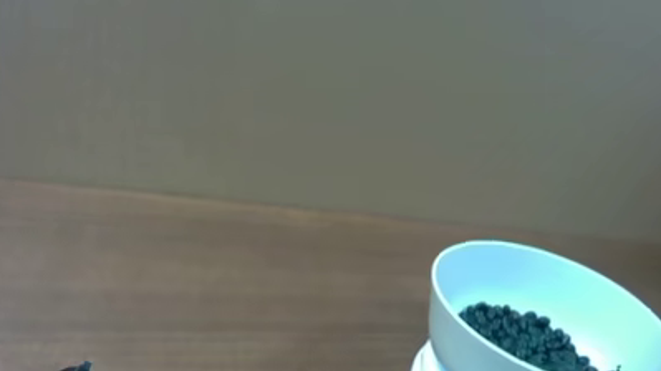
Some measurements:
Please determine how far apart the plain matt beige-brown wall near column 325, row 45 and the point at column 487, row 67 are. Reply in plain English. Answer: Measured in 3D, the distance from the plain matt beige-brown wall near column 325, row 45 to the point at column 487, row 67 is 19.2 cm.
If I'm looking through this camera, how far away is the plain matt beige-brown wall near column 325, row 45? Reply in plain English. Answer: The plain matt beige-brown wall near column 325, row 45 has a depth from the camera of 58.9 cm.
Say the depth of the point at column 224, row 156. Reply in plain English. Answer: The point at column 224, row 156 lies at roughly 62.3 cm from the camera.
If I'm looking through this camera, how far away is the point at column 547, row 96? Reply in plain English. Answer: By my estimate, the point at column 547, row 96 is 64.9 cm from the camera.
